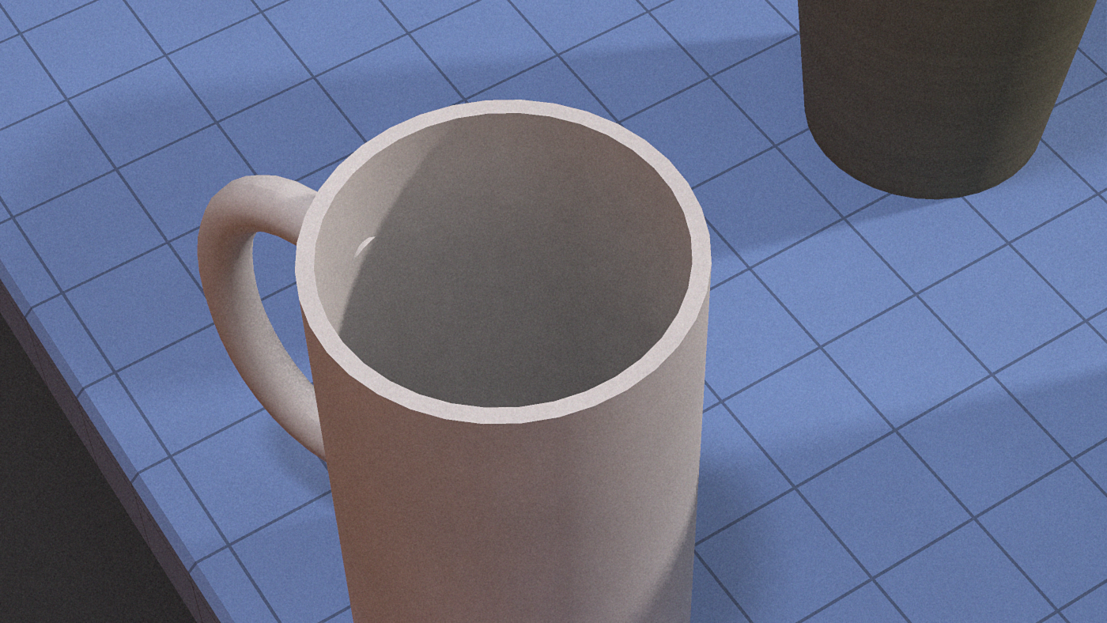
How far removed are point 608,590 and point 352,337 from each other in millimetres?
62

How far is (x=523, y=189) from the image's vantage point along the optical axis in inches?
15.84

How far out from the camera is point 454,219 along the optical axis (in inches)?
15.99

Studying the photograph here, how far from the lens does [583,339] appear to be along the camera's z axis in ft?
1.418

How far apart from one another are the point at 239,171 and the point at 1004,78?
172 mm

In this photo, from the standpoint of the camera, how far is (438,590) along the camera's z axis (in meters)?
0.392

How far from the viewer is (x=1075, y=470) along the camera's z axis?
1.565 ft

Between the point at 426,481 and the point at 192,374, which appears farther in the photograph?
the point at 192,374

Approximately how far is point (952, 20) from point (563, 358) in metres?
0.107

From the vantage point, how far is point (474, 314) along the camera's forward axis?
0.429m

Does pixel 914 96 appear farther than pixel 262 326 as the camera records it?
Yes

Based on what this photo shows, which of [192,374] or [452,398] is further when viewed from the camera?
[192,374]

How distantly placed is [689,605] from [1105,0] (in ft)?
0.667

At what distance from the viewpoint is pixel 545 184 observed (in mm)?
400

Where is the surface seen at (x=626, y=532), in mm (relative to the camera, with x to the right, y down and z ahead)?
(12, 36, 385)

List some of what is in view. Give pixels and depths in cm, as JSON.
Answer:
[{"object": "mug", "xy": [485, 315], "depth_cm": 43.0}]

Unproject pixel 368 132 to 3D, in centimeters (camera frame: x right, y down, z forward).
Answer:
(-4.3, -4.1, 53.7)

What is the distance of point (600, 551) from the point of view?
38.4 centimetres
